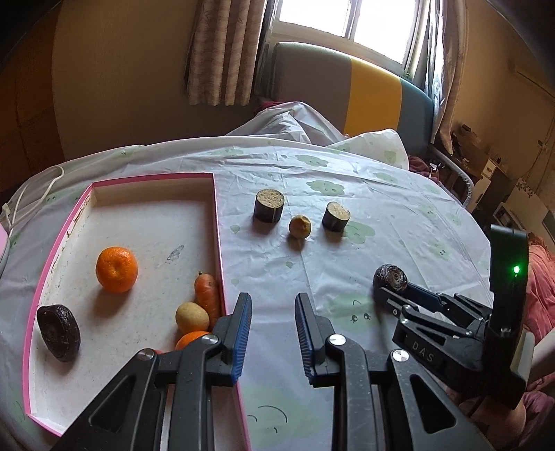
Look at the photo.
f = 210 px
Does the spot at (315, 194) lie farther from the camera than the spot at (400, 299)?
yes
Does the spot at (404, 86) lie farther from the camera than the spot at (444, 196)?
yes
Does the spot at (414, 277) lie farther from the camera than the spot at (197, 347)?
yes
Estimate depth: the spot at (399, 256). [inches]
The camera is 10.1 inches from the spot at (399, 256).
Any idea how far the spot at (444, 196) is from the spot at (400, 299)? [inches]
They're about 19.7 inches apart.
